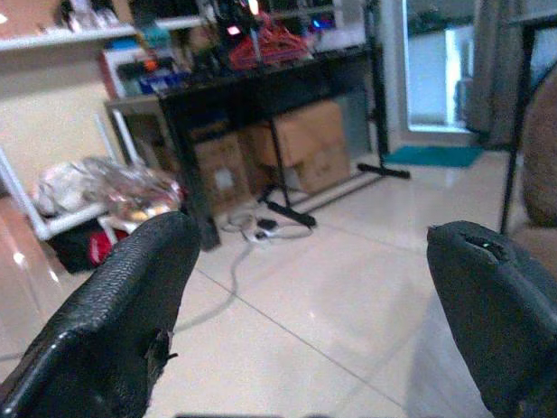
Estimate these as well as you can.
**Question:** What is the distance between the camera and the spot at (492,320) in centimetres? Number only.
**Answer:** 7.0

**Question:** whats closer to the camera the spot at (271,333) or the spot at (159,367)
**Answer:** spot at (159,367)

**Question:** Report the point-to-point distance between the spot at (492,320) and the spot at (470,332). (Unit: centimetres) Number only.
**Answer:** 0.9

**Question:** distance camera the spot at (383,404)
(Unit: centimetres) Number only.
**Answer:** 80.4

**Question:** Give me the depth of the spot at (470,332). (Unit: centimetres) Number only.
**Answer:** 7.7

**Question:** is the camera less than 5 centimetres away from the spot at (482,313)
**Answer:** No.

**Question:** what is distance of the spot at (152,367) to the camera
(Unit: centimetres) Number only.
**Answer:** 7.0

